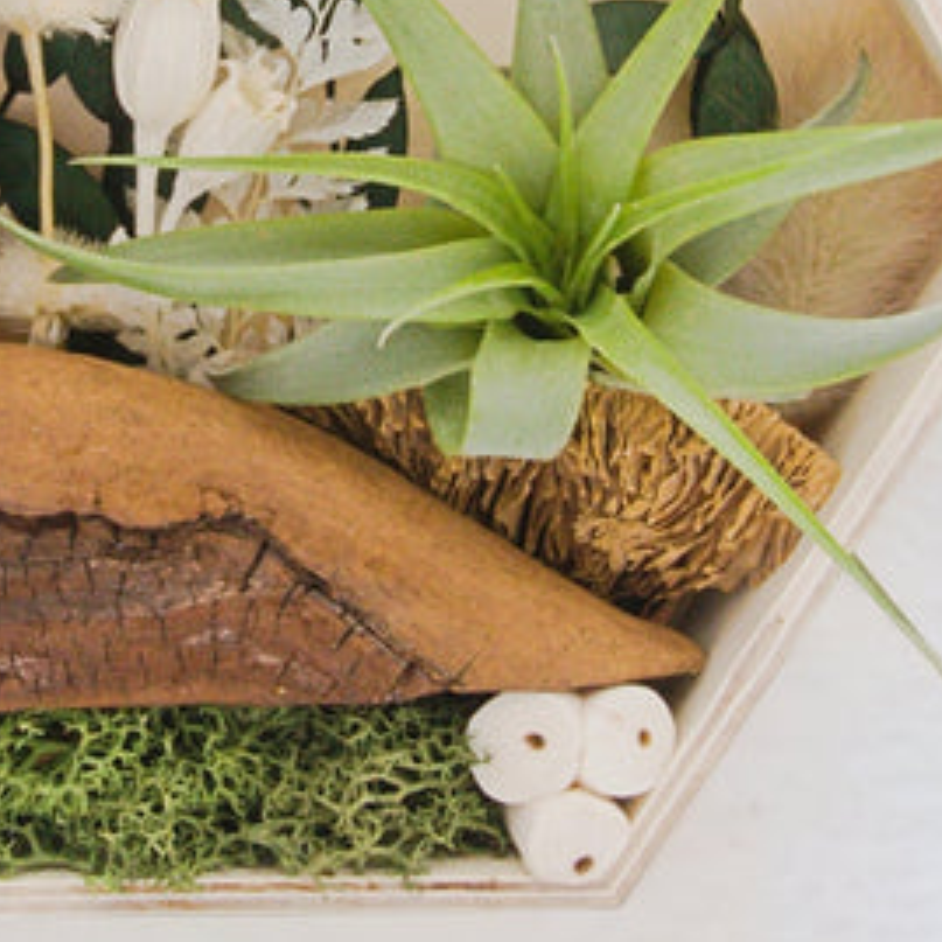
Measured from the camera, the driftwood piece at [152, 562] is 0.376 meters away.
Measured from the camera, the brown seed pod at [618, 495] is 0.379 meters away.
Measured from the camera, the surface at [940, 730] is 0.436 meters away.
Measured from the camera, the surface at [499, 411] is 0.346 meters away.
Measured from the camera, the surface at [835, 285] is 0.390 meters away.
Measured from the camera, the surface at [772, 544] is 0.386 meters away.
